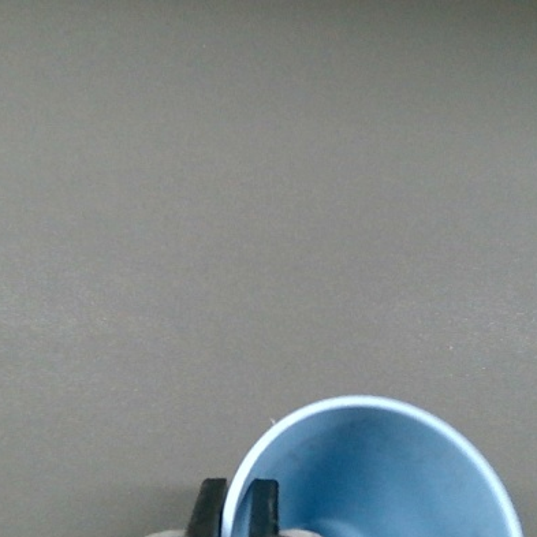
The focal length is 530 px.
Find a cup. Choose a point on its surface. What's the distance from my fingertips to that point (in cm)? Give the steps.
Where the fingertips would meet: at (241, 534), depth ~ 16.4 cm
Cup: at (372, 472), depth ~ 18.8 cm
Ahead = object depth - fingertip depth = 18.8 - 16.4 = 2.4 cm
Right of the fingertips ~ 4.5 cm
Down from the fingertips ~ -1.3 cm
Total distance = sqrt(ahead**2 + right**2 + down**2) = sqrt(2.4**2 + 4.5**2 + (-1.3)**2) = 5.3 cm
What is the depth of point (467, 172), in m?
0.292
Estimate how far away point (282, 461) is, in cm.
17.8
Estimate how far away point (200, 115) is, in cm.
29.3
